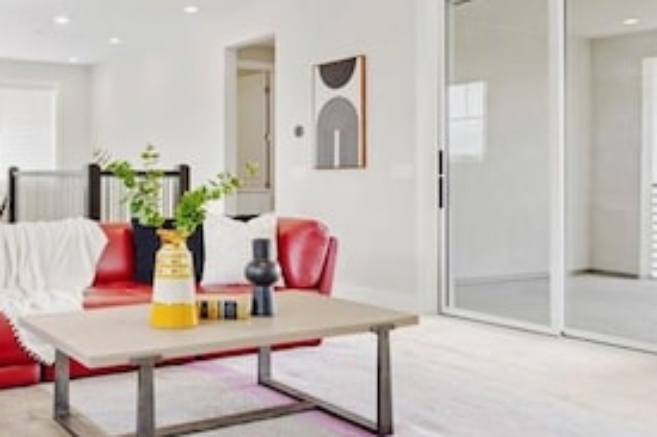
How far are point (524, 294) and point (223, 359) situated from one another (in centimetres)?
225

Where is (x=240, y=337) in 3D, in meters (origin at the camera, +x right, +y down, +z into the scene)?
(-0.31, 0.41, 2.56)

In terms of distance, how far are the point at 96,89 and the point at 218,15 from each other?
3.27 meters

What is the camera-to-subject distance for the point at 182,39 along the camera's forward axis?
806 cm

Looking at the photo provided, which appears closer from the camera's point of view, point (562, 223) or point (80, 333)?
point (80, 333)

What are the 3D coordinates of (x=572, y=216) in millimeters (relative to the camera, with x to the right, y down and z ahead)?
(1436, -26, 5043)

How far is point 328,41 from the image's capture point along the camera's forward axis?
6.34 metres

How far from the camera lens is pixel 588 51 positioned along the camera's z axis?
496cm

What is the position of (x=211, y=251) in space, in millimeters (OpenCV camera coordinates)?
(-662, 186, 4133)

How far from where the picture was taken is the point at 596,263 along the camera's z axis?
5.03 meters

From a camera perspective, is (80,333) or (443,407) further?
(443,407)

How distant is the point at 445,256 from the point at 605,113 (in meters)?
1.42

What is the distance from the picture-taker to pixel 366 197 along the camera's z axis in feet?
19.9

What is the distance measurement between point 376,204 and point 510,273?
1.13 metres

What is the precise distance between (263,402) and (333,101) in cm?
354

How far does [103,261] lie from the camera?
4056mm

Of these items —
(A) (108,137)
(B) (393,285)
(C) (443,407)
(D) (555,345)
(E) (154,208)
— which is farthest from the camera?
(A) (108,137)

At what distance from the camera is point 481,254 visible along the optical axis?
5518 millimetres

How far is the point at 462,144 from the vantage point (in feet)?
18.2

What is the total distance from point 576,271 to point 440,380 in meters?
1.68

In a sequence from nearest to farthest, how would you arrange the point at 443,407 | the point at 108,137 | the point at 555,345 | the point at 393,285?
the point at 443,407
the point at 555,345
the point at 393,285
the point at 108,137

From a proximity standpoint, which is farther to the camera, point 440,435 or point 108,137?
point 108,137

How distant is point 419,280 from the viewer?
5.67 m
